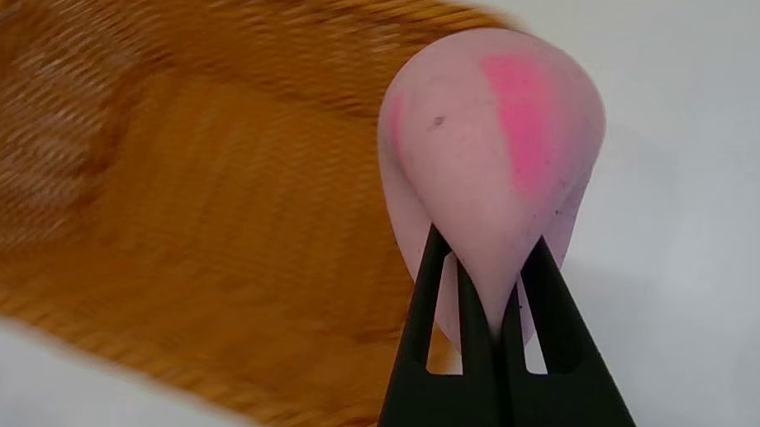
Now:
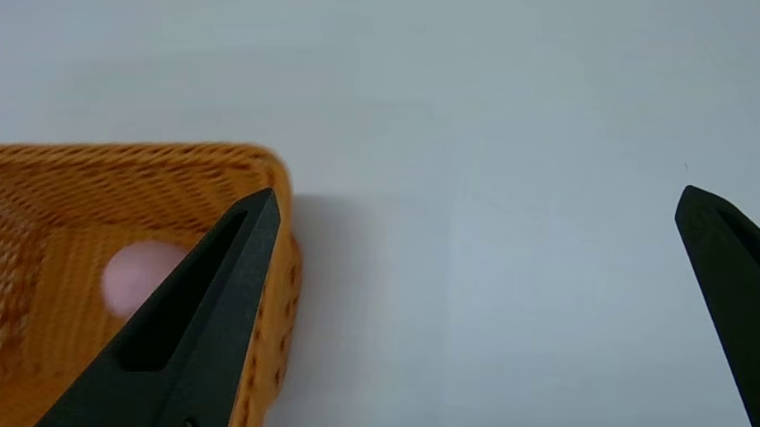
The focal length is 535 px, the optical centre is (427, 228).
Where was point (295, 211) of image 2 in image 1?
hidden
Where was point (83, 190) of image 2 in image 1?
[218, 24]
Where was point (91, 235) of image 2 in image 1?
[203, 88]
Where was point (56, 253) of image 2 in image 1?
[156, 99]
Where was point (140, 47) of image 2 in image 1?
out of view
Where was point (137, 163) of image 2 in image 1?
[312, 1]
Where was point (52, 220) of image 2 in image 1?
[159, 57]
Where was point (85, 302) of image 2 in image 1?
[184, 169]
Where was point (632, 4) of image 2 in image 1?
out of view
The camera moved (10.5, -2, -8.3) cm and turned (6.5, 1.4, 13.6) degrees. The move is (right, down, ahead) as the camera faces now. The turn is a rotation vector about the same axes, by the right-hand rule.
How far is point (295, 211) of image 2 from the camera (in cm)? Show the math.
Match in image 1: hidden, so can't triangulate
Depth by eye ~ 39.1 cm
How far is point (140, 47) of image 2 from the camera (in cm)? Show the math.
Match in image 1: out of view, so can't triangulate
Depth by eye ~ 46.9 cm
